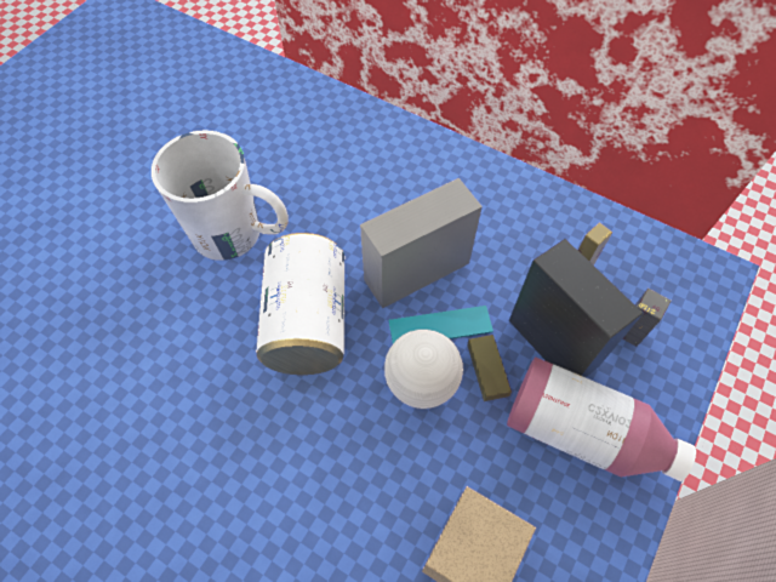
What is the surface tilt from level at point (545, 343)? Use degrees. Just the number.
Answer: 90
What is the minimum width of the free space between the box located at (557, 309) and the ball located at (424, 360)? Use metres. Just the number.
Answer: 0.071
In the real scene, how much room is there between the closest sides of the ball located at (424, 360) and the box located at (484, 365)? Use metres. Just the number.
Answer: 0.020
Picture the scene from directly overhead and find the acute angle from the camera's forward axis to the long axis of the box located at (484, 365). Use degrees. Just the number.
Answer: 12
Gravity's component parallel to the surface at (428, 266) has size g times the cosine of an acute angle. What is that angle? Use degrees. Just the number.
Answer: 0
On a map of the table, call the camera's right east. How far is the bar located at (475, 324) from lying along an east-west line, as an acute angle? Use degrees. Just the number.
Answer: 9
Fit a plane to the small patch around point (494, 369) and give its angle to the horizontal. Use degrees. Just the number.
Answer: 0
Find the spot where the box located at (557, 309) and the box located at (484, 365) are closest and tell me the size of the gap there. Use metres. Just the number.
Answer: 0.026
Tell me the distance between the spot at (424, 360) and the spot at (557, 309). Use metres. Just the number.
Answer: 0.115
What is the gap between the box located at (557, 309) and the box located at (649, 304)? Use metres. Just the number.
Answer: 0.036
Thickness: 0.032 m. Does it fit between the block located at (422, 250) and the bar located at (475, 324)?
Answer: no
